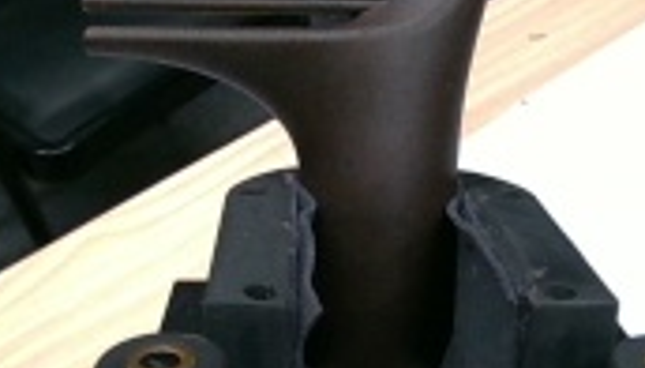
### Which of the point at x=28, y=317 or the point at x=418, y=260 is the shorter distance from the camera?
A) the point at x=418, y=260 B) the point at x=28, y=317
A

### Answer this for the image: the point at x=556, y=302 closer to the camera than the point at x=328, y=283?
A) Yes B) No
A

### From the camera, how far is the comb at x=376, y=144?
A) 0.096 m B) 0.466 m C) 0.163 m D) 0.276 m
A

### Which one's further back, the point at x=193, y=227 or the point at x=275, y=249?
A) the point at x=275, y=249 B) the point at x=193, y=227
B

